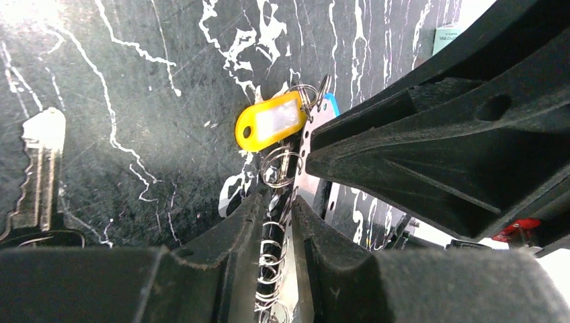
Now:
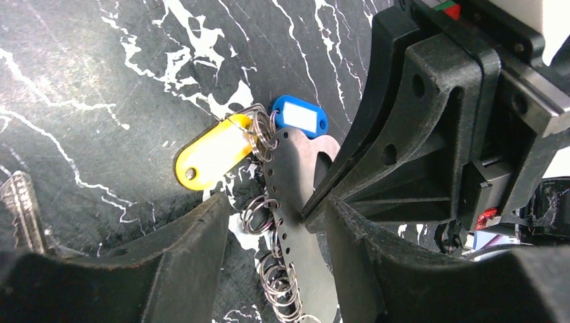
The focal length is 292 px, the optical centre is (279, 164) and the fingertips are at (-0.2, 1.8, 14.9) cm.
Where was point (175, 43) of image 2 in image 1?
[247, 22]
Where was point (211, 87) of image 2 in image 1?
[261, 79]
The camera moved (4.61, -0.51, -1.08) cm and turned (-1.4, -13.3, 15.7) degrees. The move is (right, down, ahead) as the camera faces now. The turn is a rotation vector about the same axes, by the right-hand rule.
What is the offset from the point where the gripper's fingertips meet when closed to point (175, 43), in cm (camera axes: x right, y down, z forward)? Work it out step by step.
Match in image 1: (247, 22)
Lens distortion: small
With the camera's turn undone = (247, 22) rotated by (1.4, 13.3, -15.7) degrees = (276, 20)
Disparity in x = 276 - 175 = 101 px
Pixels from centre = 276 - 279 = -3 px
Depth = (focal length * move right - pixels from centre * move ahead) / disparity = (292 * 4.61 - (-3) * (-1.08)) / 101 = (1346.12 - 3.24) / 101 = 1342.88 / 101 = 13.3 cm
Right of the camera = (x - centre x) * depth / focal length = (175 - 279) * 13.3 / 292 = -4.7 cm
Down from the camera = (y - centre y) * depth / focal length = (43 - 164) * 13.3 / 292 = -5.5 cm
From the fingertips = (right, down, depth) - fingertips = (-4.7, -5.5, 13.3) - (-0.2, 1.8, 14.9) = (-4.5, -7.3, -1.6) cm
Between the fingers? no
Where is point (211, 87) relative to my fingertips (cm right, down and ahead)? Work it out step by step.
Match in image 1: (261, 79)
Lens distortion: small
With the camera's turn undone = (261, 79) rotated by (1.4, 13.3, -15.7) degrees = (305, 70)
Disparity in x = 305 - 211 = 94 px
Pixels from centre = 305 - 279 = 26 px
Depth = (focal length * move right - pixels from centre * move ahead) / disparity = (292 * 4.61 - 26 * (-1.08)) / 94 = (1346.12 - (-28.08)) / 94 = 1374.2 / 94 = 14.6 cm
Right of the camera = (x - centre x) * depth / focal length = (211 - 279) * 14.6 / 292 = -3.4 cm
Down from the camera = (y - centre y) * depth / focal length = (87 - 164) * 14.6 / 292 = -3.9 cm
From the fingertips = (right, down, depth) - fingertips = (-3.4, -3.9, 14.6) - (-0.2, 1.8, 14.9) = (-3.2, -5.7, -0.3) cm
Between the fingers? no
